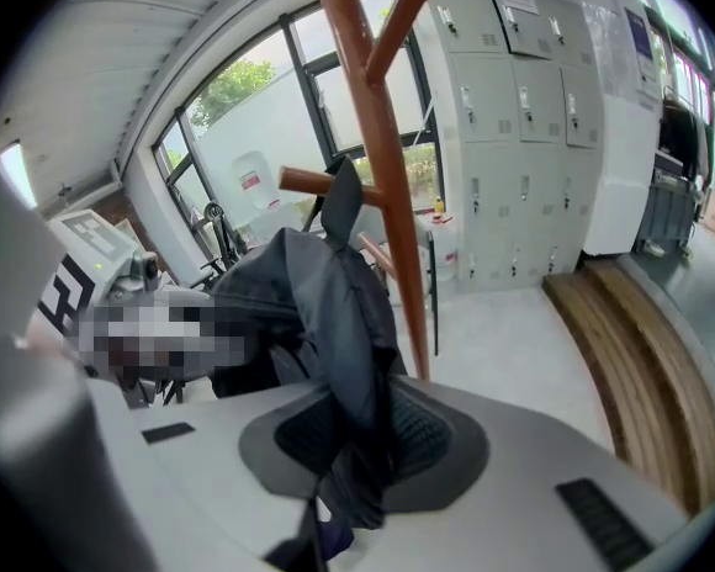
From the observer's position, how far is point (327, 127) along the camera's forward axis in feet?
4.275

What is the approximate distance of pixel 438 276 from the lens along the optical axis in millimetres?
1378

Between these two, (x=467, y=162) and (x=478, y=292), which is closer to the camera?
(x=467, y=162)

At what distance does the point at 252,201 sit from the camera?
132.9 centimetres

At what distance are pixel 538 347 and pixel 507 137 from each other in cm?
113.4

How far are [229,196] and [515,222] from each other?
285.0cm

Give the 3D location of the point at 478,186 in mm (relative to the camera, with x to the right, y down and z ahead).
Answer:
(623, -519, 778)

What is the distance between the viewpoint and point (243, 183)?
120.6 centimetres

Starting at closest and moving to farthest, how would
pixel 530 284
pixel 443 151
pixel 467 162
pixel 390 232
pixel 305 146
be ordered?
pixel 390 232 < pixel 467 162 < pixel 530 284 < pixel 443 151 < pixel 305 146

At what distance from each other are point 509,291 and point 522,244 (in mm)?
366

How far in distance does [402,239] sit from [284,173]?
0.400ft

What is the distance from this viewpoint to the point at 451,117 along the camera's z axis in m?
0.669

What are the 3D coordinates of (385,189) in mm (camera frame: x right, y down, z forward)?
(24, -86, 152)

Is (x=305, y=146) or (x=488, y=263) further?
(x=305, y=146)

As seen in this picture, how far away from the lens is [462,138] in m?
0.657

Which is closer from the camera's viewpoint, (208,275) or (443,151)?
(443,151)

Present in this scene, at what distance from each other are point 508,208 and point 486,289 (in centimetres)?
58.2

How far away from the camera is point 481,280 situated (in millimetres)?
1117

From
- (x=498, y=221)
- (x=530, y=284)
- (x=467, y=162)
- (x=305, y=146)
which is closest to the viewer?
(x=467, y=162)

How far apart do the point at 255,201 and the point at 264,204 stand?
7.5 centimetres

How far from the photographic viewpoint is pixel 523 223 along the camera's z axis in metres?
0.811

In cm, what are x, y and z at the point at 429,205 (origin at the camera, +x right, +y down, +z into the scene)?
(68.8, -78.2, 162.1)

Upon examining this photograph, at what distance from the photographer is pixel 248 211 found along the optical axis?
204.8 cm
